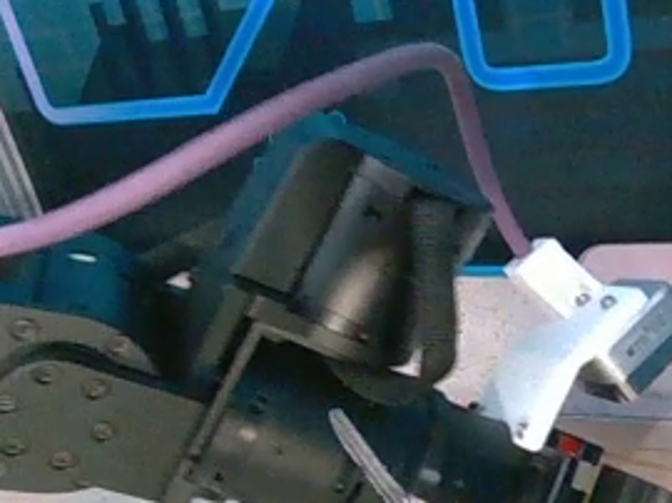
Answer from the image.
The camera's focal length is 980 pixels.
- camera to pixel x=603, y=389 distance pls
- It's about 347 millimetres away.
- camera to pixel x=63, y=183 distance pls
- It's about 1049 millimetres away.
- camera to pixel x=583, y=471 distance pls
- It's about 316 millimetres away.
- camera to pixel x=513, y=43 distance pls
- It's about 724 millimetres away.
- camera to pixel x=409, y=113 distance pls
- It's about 797 millimetres away.
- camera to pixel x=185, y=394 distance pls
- It's about 275 millimetres away.
